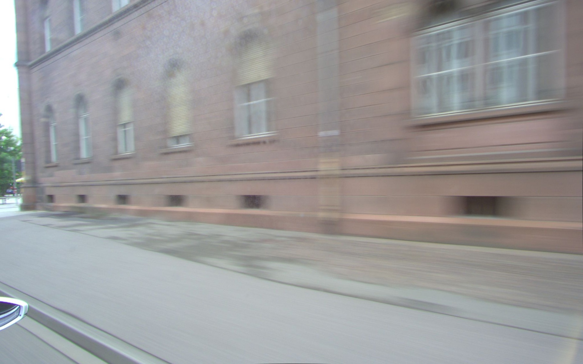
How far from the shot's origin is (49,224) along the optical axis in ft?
30.2

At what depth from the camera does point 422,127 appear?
5999mm

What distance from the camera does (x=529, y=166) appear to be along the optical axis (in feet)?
15.9

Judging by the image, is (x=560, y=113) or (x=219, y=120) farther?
(x=219, y=120)

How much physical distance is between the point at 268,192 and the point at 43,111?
14312mm

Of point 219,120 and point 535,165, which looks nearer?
point 535,165

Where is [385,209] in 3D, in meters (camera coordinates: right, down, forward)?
(1.90, 0.43, 6.08)

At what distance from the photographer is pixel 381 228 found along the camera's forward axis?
601 centimetres

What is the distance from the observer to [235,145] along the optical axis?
830 centimetres

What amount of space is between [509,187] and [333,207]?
320 cm

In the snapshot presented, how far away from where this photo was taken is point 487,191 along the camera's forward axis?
5.14 m

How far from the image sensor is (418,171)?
18.8 feet

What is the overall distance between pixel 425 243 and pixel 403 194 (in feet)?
3.19

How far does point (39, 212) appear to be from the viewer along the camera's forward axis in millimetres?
13835

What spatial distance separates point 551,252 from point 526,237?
37 cm

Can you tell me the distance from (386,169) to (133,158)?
9.18 metres

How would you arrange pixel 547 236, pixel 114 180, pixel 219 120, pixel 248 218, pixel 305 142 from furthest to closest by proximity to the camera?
1. pixel 114 180
2. pixel 219 120
3. pixel 248 218
4. pixel 305 142
5. pixel 547 236

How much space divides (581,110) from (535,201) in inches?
58.7

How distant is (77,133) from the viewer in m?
13.4

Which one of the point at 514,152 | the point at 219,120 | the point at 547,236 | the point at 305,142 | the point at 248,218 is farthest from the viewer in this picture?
the point at 219,120

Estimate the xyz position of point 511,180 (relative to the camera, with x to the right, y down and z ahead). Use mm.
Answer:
(3665, -107, 4969)

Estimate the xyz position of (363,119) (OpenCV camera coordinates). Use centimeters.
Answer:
(153, -139, 638)

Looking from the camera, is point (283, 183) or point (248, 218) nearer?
point (283, 183)
